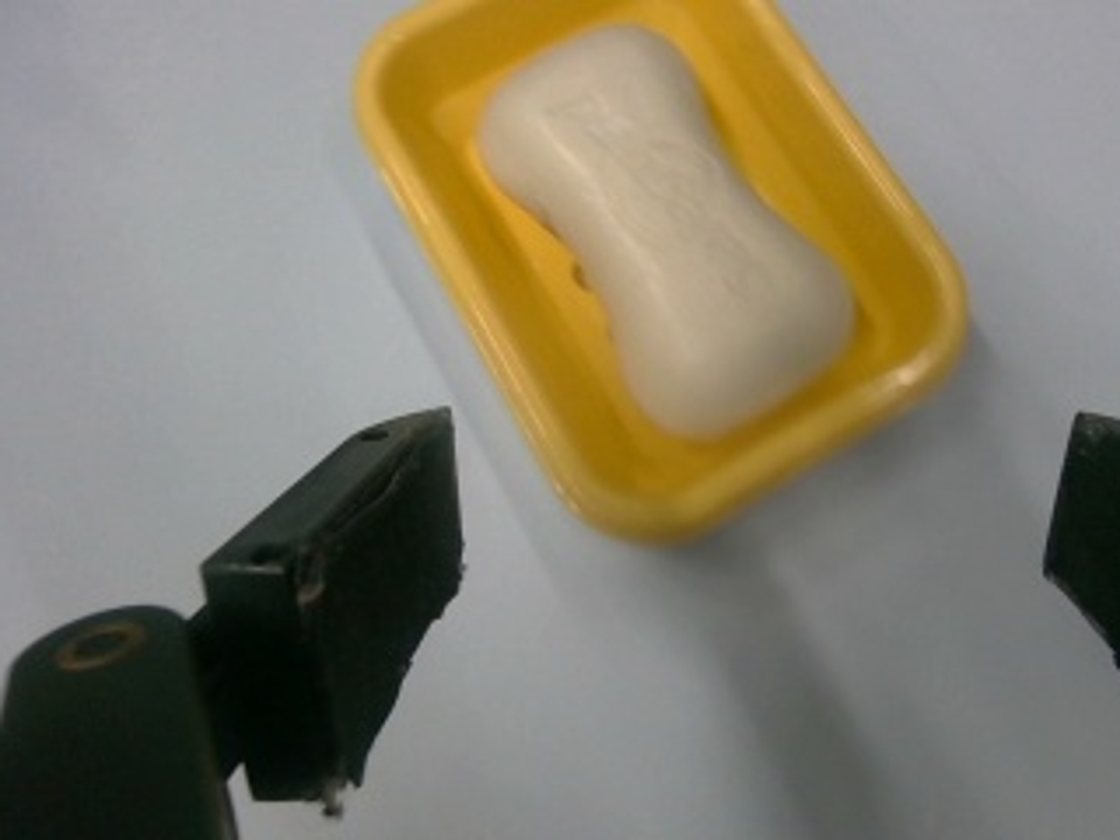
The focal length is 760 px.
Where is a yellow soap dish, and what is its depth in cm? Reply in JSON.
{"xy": [656, 484], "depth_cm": 15.0}
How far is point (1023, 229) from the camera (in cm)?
19.4
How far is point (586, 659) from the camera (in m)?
0.174
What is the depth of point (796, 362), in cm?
14.7
